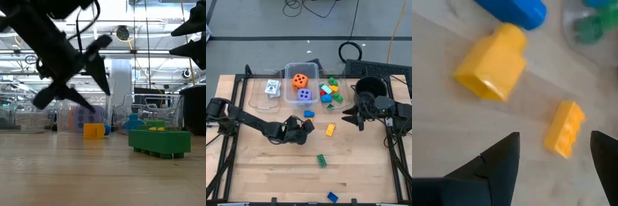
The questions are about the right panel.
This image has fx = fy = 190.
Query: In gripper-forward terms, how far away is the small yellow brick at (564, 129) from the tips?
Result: ~9.7 cm
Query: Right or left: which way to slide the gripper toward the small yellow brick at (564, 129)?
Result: right
